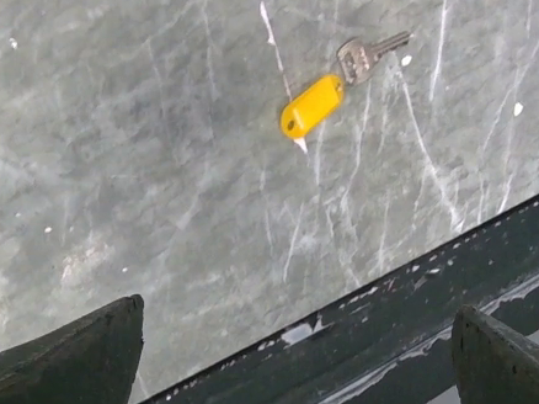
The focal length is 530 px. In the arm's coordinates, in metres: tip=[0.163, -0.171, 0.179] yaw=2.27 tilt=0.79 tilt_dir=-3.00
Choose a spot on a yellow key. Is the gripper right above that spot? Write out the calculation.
Yellow key: pixel (316, 102)
Spot straight below the gripper: (163, 213)
Error right in the picture ≈ 0.090 m
Error up in the picture ≈ 0.062 m
Picture right, in the arm's axes = (cos(yaw), sin(yaw)) = (cos(2.27), sin(2.27)) = (-0.644, 0.765)
Picture up, in the arm's axes = (-sin(yaw), cos(yaw)) = (-0.765, -0.644)
Move = error right × picture right + error up × picture up = 0.090 × (-0.644, 0.765) + 0.062 × (-0.765, -0.644) = (-0.105, 0.029) m
Goal = tip + move = (0.163, -0.171) + (-0.105, 0.029) = (0.058, -0.142) m
Distance to move = √((-0.105)² + 0.029²) = 0.109 m
Lined up (within 0.02 m)? 0.109 ≥ 0.02, so no
